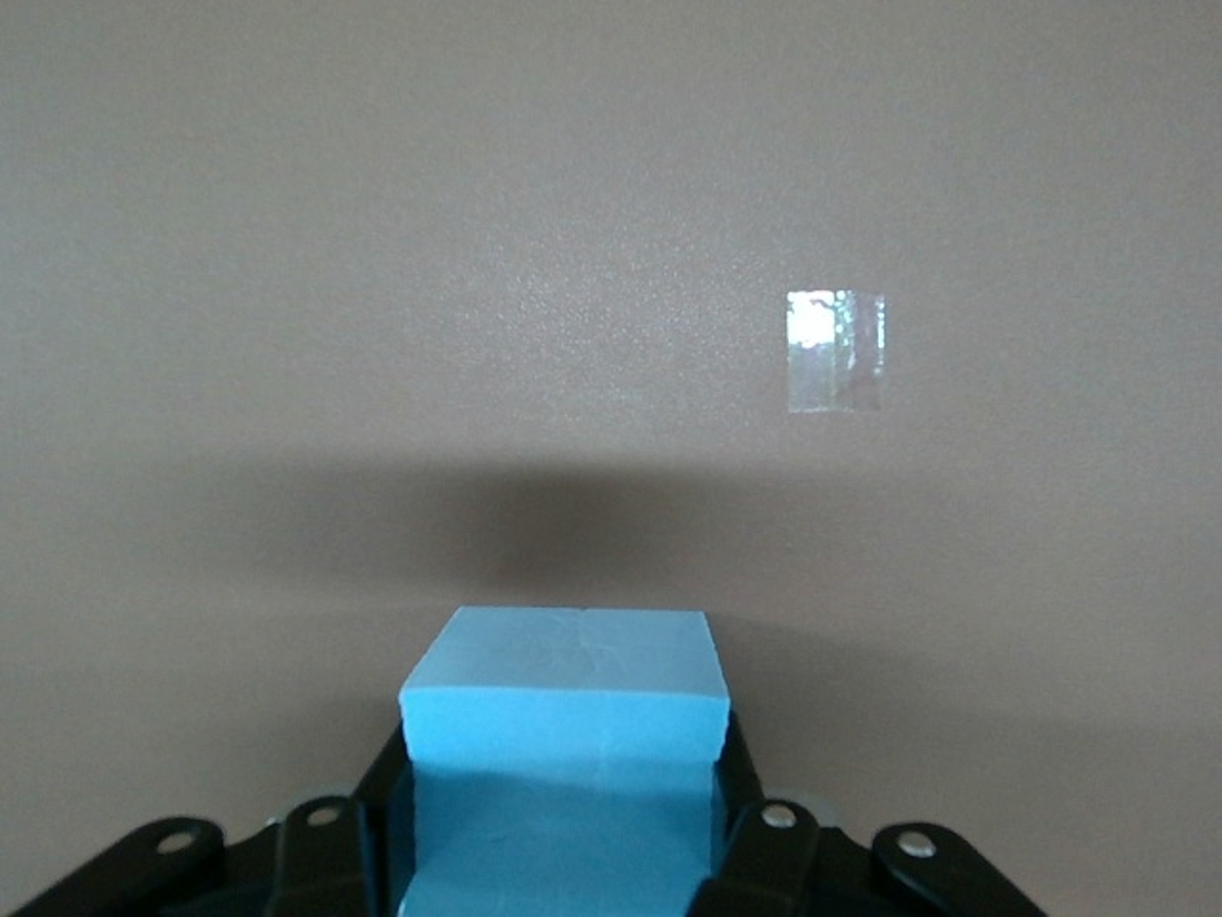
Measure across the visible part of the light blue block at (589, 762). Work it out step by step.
True size ≈ 5.6 cm
Endpoints: (413, 762), (715, 762)
Size in pixels = 715 − 413 = 302 px
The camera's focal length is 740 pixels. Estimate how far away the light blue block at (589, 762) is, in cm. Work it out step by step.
Depth = focal length × true size / size in pixels = 740 × 5.6 / 302 = 13.7 cm
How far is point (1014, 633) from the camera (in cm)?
19.4
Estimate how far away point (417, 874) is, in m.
0.140
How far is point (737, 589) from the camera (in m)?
0.192
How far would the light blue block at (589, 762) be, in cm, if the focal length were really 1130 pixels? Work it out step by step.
Depth = focal length × true size / size in pixels = 1130 × 5.6 / 302 = 21.0 cm
